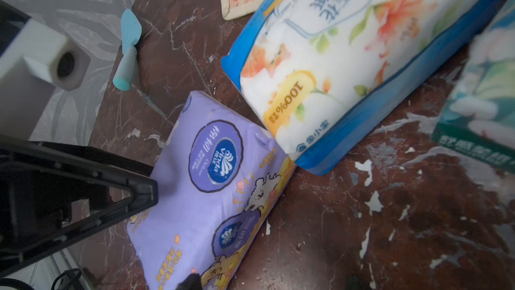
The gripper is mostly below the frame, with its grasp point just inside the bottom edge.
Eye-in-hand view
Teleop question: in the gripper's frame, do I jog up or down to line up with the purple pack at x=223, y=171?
up
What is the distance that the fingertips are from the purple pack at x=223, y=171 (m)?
0.066
